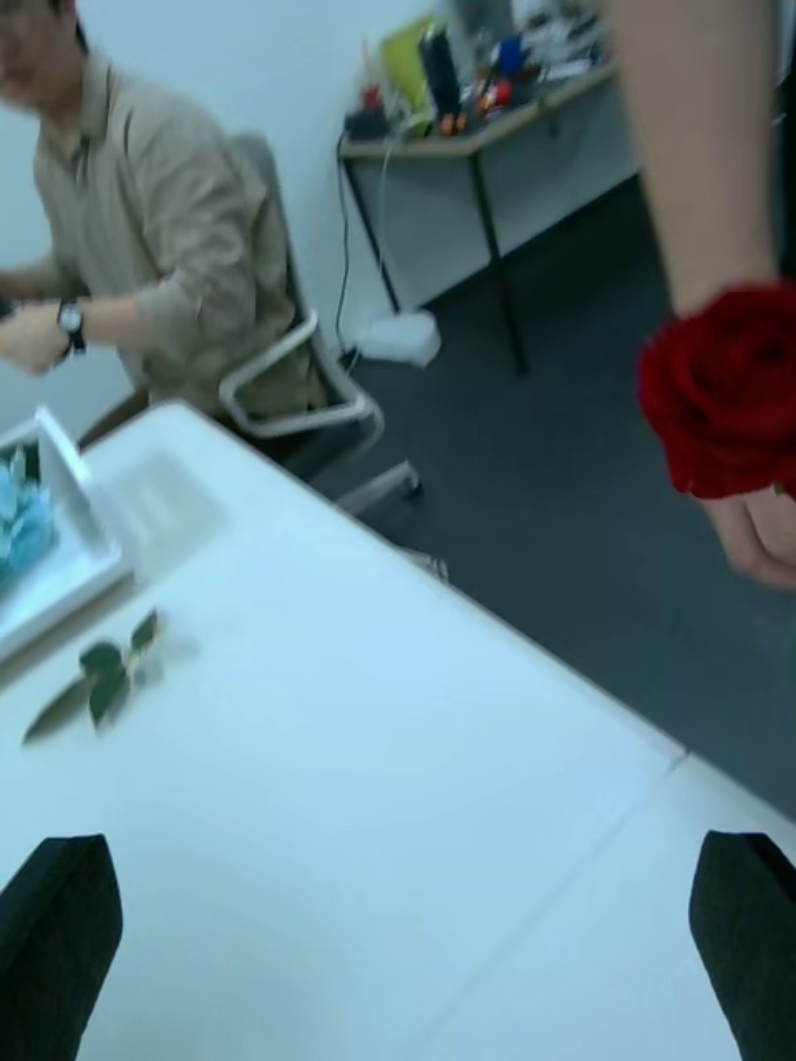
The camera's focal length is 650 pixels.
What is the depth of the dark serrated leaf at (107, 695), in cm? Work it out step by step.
Actual span ≈ 3.0 cm
Edge pixels: (96, 681), (118, 707)
Span in pixels = √((118 - 96)² + (707 - 681)²) = 34 px
Distance from the camera = focal length · actual span / span in pixels = 650 · 3.0 / 34 = 57.4 cm
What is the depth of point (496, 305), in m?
2.539
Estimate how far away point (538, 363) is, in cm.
212.2
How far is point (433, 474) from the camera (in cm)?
188.5
